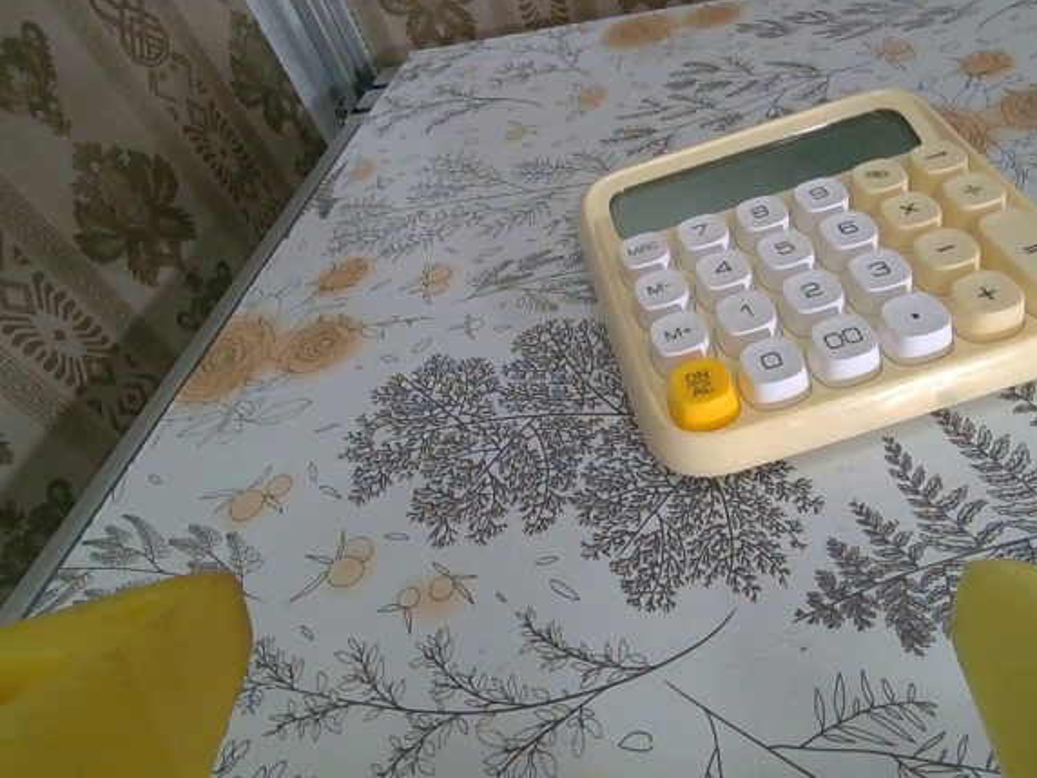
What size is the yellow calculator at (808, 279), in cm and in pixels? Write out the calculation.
True span ≈ 12.4 cm
Endpoints: (611, 343), (1036, 207)
Span in the image = √((1036 − 611)² + (343 − 207)²) = 446 px
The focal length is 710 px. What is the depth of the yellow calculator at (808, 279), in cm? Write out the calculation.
Distance from the camera = focal length × true span / span in the image = 710 × 12.4 / 446 = 19.7 cm
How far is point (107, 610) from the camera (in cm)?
8.0
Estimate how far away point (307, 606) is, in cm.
18.8
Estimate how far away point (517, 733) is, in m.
0.15
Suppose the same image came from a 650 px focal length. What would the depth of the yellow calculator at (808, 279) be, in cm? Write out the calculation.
Distance from the camera = focal length × true span / span in the image = 650 × 12.4 / 446 = 18.1 cm
